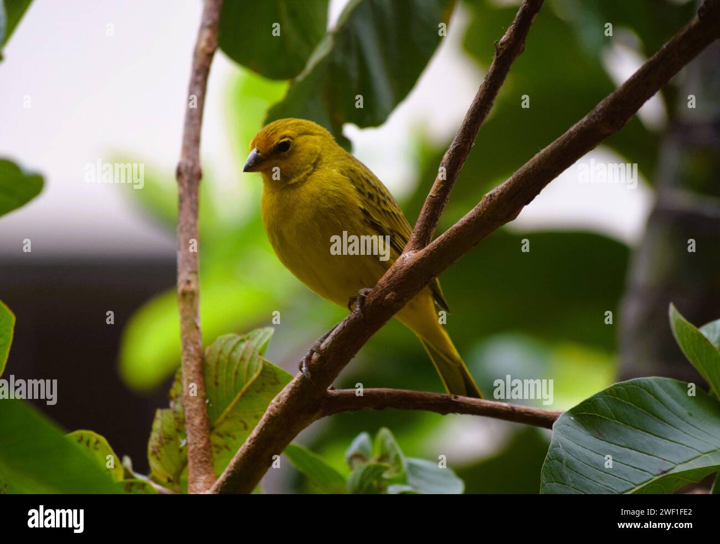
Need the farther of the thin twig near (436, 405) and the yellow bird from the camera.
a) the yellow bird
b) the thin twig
a
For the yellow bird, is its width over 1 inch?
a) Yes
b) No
a
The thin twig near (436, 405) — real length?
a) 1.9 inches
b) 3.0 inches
b
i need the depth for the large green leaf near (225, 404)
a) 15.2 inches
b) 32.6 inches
a
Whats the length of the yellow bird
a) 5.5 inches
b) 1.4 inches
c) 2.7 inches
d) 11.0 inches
a
